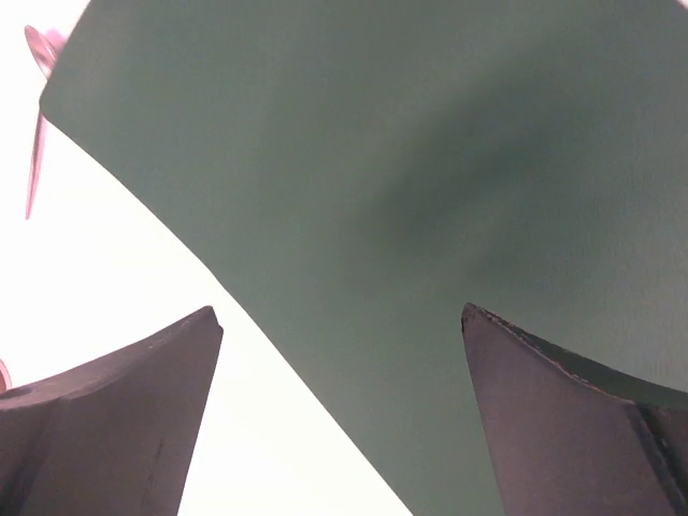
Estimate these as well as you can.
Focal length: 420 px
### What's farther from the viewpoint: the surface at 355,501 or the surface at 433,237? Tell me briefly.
The surface at 355,501.

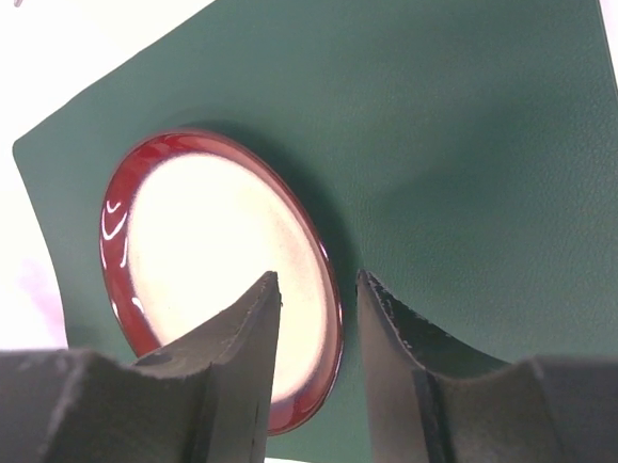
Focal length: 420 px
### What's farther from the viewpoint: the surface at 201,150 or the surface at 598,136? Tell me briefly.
The surface at 201,150.

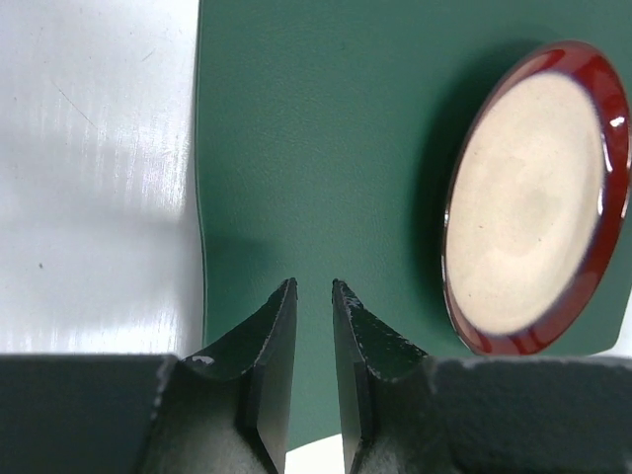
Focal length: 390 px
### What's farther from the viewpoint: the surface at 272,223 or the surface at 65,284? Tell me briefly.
The surface at 272,223.

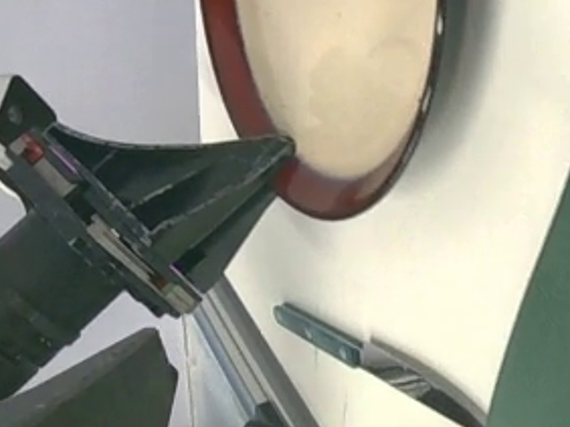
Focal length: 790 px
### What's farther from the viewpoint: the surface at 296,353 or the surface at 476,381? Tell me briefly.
The surface at 296,353.

